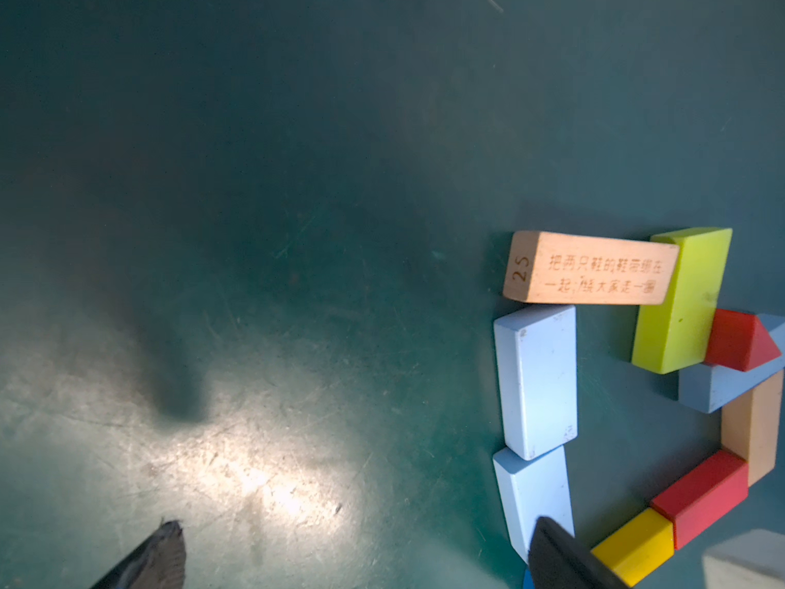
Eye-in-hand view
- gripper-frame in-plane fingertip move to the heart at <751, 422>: Right: 22 centimeters, down: 5 centimeters
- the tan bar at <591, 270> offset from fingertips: Right: 9 centimeters, up: 4 centimeters, forward: 6 centimeters
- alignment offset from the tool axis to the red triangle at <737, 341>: Right: 17 centimeters, up: 1 centimeter
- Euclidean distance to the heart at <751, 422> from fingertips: 24 centimeters
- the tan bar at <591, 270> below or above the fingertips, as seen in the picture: Above
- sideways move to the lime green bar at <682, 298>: Right: 14 centimeters
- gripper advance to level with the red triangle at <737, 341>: 7 centimeters
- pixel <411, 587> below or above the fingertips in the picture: Below
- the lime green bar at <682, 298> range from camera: 15 centimeters
